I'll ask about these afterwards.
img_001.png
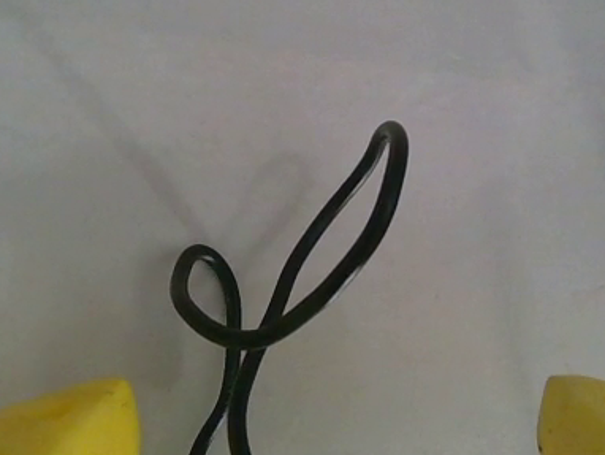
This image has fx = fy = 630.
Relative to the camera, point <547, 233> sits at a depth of 143 millimeters.
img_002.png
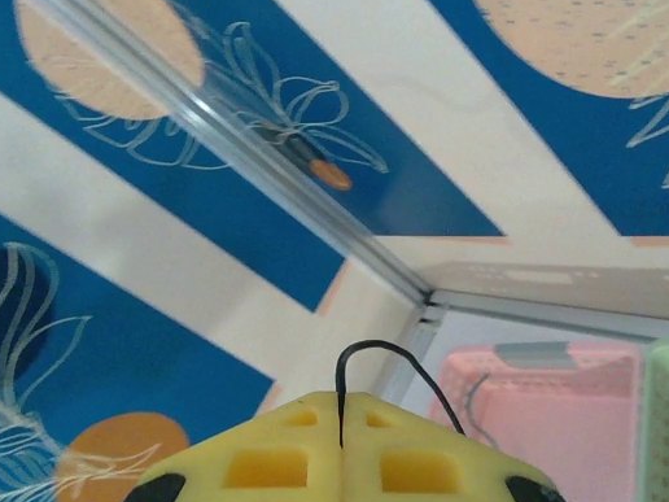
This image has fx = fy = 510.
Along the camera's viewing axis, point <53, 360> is 583 millimeters out.
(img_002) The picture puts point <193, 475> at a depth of 64 millimeters.
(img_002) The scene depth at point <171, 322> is 648 millimeters.
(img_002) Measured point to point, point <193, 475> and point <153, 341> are 615 millimeters apart.
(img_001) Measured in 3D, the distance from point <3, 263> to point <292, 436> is 62 millimeters.
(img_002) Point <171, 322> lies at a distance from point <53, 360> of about 136 millimeters.
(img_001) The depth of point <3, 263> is 108 millimeters.
